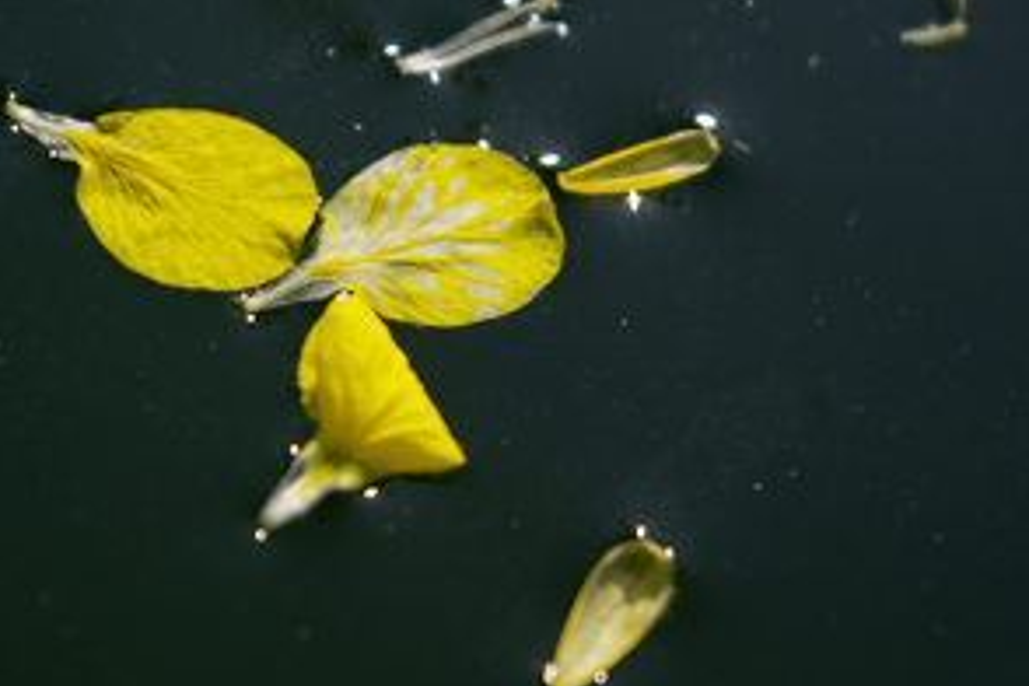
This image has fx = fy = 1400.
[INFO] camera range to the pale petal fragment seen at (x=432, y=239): 0.062m.
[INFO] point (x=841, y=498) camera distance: 0.064m.
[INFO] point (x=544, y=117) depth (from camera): 0.064m.
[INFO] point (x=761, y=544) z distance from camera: 0.063m.
